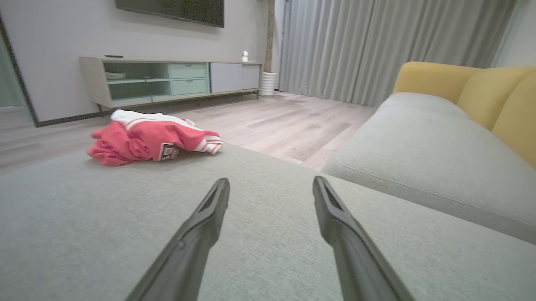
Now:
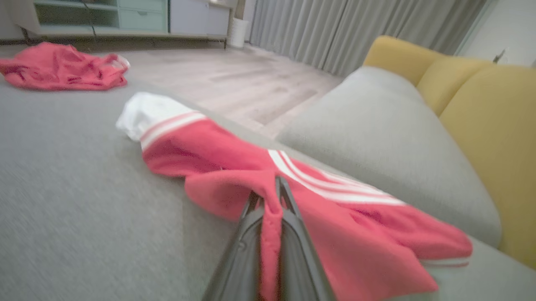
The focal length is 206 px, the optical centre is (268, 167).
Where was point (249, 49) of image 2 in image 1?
[279, 96]
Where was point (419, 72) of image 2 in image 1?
[456, 89]
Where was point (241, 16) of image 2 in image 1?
[269, 70]
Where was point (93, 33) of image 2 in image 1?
[151, 101]
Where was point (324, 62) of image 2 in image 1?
[352, 96]
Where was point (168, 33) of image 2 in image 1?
[210, 93]
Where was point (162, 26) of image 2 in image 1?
[205, 88]
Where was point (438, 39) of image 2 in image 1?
[468, 56]
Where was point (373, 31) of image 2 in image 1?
[397, 60]
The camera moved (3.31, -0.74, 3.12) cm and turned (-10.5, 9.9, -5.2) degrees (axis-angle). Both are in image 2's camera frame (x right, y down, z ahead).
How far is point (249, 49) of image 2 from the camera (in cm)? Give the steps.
Match in image 1: (279, 96)
Lens distortion: small
With the camera's turn undone = (279, 96) rotated by (10.5, -9.9, 5.2) degrees = (251, 50)
Parallax in x = 251 - 249 = 2 px, too small to triangulate
Depth by eye ≈ 318.6 cm
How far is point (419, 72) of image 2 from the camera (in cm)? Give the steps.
Match in image 1: (456, 89)
Lens distortion: too large to triangulate
Depth by eye ≈ 207.1 cm
